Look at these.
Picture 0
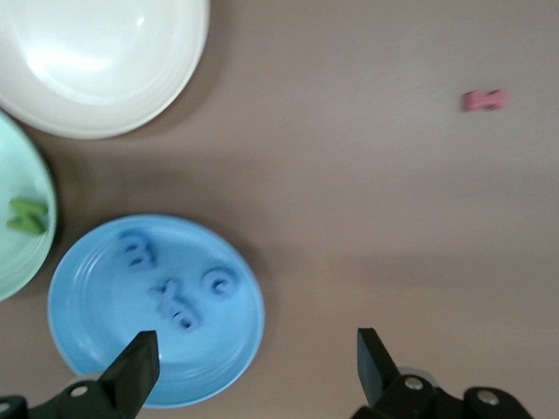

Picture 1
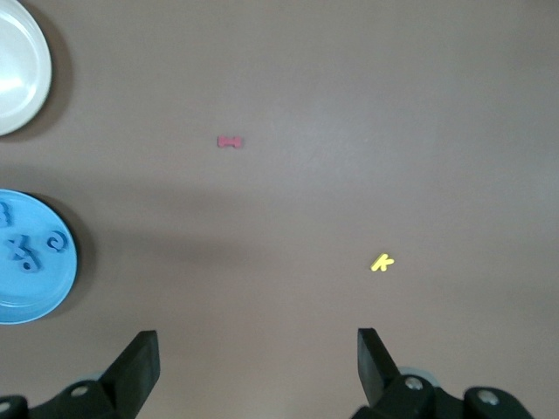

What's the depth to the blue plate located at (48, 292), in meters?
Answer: 0.506 metres.
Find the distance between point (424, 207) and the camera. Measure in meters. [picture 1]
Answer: 0.534 metres.
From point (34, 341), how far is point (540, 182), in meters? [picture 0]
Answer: 0.533 metres.
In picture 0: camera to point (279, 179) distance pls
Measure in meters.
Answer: 0.315 metres.
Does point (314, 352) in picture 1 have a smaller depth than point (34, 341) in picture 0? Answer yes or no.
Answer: No.
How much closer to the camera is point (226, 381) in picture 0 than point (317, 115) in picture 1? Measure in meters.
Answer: 0.171 metres.
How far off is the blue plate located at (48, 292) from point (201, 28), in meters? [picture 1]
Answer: 0.452 metres.
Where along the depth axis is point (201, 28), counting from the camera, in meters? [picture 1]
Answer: 0.474 metres.
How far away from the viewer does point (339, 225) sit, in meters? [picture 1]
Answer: 0.530 metres.
